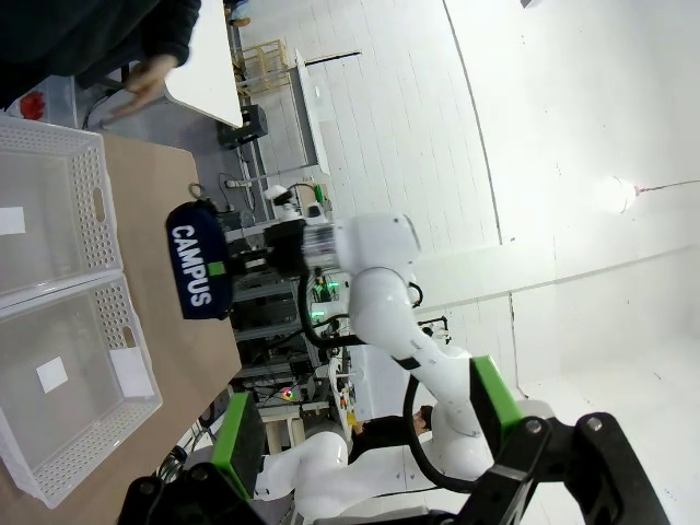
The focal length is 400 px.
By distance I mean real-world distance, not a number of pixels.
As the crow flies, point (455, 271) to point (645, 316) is 2.29 m.
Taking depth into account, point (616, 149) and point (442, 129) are 1.85 m apart.
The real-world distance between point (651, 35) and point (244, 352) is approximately 5.21 m.
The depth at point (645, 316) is 3.49 m.
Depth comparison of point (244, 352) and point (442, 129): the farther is point (442, 129).
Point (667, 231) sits 3.30 m from the camera.
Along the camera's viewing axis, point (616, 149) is 3.28 m out.
